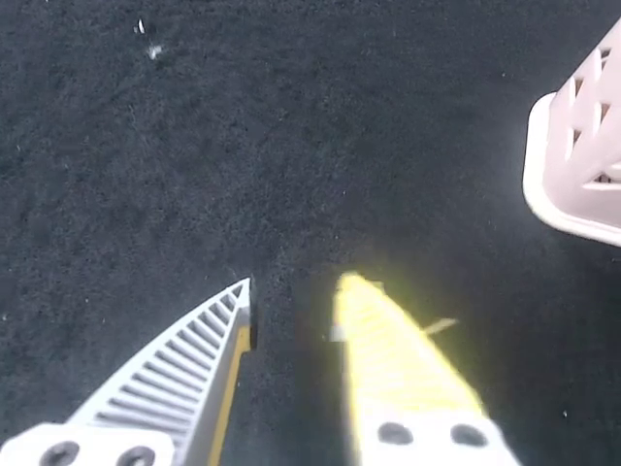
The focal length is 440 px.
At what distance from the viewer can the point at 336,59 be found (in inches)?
9.22

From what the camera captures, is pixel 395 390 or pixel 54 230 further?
pixel 54 230

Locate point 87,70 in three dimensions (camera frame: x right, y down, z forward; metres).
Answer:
(-0.109, -0.079, 0.217)

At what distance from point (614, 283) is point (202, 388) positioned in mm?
198

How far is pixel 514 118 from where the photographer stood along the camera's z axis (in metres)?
0.231

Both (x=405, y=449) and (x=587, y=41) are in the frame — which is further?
(x=587, y=41)

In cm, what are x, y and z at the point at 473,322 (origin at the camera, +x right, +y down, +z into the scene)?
(7.1, 4.0, 19.0)

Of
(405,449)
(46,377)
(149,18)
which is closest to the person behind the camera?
(405,449)

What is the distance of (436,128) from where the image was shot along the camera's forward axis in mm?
224

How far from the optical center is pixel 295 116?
21.9 cm

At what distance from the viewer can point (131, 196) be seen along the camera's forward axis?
195 millimetres

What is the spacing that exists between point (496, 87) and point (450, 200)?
2.97 inches

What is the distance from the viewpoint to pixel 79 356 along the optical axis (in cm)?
16.9

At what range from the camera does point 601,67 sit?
182mm

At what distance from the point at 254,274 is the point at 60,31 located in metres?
0.163

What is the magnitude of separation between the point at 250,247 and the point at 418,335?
10.2cm

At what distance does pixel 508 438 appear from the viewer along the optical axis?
17.5 centimetres

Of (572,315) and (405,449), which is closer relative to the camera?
(405,449)

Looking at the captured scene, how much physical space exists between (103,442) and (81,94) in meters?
0.188

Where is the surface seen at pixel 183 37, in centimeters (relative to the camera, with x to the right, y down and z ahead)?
(-6.6, -10.1, 23.0)

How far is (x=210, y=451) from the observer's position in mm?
89

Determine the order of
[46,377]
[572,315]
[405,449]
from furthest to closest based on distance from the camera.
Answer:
1. [572,315]
2. [46,377]
3. [405,449]

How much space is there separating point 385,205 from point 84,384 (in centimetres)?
14.5
